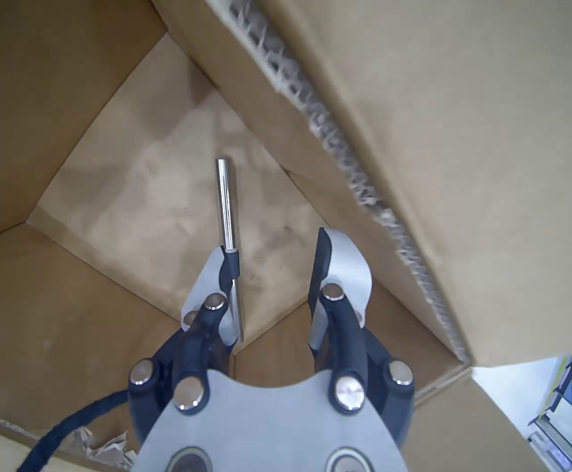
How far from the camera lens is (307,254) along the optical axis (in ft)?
0.852

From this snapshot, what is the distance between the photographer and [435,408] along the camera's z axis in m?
0.148

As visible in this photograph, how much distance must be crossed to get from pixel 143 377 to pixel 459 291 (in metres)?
0.122

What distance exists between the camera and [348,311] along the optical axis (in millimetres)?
79

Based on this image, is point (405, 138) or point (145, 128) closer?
point (405, 138)

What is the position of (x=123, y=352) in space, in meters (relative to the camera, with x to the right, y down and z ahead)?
(-0.147, 0.106, 0.197)

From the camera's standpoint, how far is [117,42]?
4.69 inches

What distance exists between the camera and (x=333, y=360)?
67 millimetres

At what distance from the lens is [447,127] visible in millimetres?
55

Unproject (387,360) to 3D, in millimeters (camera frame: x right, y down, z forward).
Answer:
(36, 40, 70)

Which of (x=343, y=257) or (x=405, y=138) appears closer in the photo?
(x=405, y=138)

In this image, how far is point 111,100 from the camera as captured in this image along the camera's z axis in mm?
165

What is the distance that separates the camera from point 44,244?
195mm

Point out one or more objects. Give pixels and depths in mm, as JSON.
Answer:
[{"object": "slim metal rod", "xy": [228, 201], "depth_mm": 203}, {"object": "cardboard box", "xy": [88, 67], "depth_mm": 116}]

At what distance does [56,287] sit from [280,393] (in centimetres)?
23.5

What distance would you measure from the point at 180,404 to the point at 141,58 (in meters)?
0.224

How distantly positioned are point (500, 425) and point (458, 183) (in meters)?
0.172

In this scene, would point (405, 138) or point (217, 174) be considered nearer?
point (405, 138)
